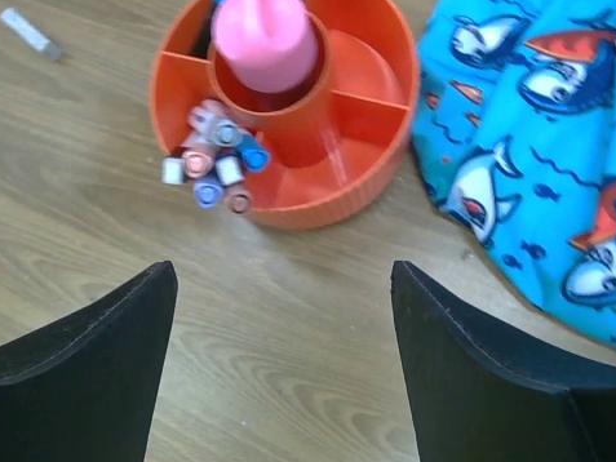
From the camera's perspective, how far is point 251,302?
0.354 m

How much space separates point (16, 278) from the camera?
38.4cm

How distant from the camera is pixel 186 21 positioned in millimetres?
290

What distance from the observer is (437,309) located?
4.10 inches

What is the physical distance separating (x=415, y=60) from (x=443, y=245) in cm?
13.1

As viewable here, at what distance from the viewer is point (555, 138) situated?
0.309 meters

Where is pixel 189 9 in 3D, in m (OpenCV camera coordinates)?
(-0.069, -0.129, 0.287)

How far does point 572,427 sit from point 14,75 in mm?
477

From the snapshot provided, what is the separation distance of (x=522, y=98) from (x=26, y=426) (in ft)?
1.033

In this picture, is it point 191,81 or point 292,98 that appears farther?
point 191,81

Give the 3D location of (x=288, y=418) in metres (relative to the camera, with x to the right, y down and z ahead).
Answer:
(-0.013, 0.123, 0.338)

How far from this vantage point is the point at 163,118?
291mm

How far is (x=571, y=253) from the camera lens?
0.296m

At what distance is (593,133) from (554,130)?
2.3 cm

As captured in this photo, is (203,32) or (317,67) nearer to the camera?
(317,67)

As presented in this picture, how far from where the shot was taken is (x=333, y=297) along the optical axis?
34.6cm

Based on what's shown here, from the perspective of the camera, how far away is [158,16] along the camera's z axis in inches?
15.79

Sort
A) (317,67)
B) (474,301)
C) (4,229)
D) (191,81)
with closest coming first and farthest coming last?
(317,67)
(191,81)
(474,301)
(4,229)

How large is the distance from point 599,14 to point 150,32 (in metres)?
0.327

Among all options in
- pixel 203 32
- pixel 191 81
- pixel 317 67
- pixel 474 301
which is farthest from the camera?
pixel 474 301

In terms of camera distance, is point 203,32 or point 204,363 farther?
point 204,363

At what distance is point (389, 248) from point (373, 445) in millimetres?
127

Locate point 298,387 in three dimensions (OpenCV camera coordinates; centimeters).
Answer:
(-0.6, 10.3, 34.0)
